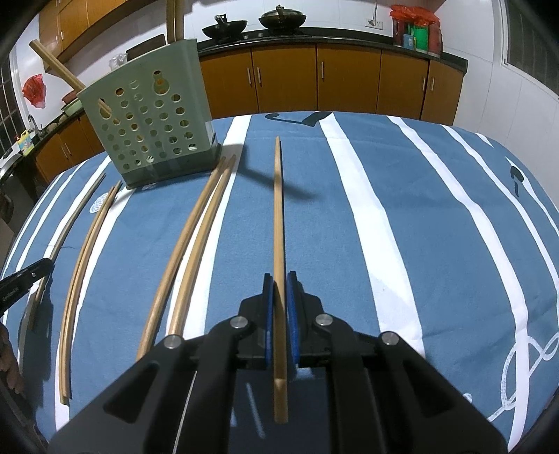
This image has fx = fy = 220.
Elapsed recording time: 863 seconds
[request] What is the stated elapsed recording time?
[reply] The stated elapsed recording time is 863 seconds.
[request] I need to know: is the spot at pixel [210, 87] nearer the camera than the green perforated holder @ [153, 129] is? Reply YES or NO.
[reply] NO
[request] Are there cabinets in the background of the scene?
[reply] Yes, there are cabinets in the background.
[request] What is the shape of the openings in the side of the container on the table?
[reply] Round holes.
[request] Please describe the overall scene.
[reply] A table covered with a blue and white striped cloth holds several long, thin wooden sticks and a green perforated container near the upper left. Black gripper fingers extend upward from the bottom of the view. Behind the table are brown cabinets beneath a dark countertop, on which some cookware and other items rest.
